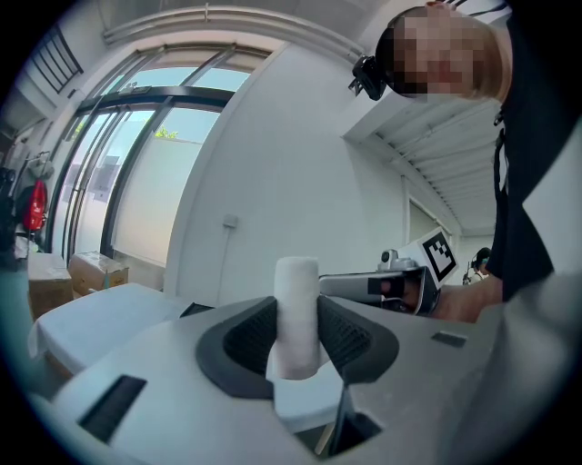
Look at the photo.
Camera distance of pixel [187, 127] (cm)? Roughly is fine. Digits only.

105

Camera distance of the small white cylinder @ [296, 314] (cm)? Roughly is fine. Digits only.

9

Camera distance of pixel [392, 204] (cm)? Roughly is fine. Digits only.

138

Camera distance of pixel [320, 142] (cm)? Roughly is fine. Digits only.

111

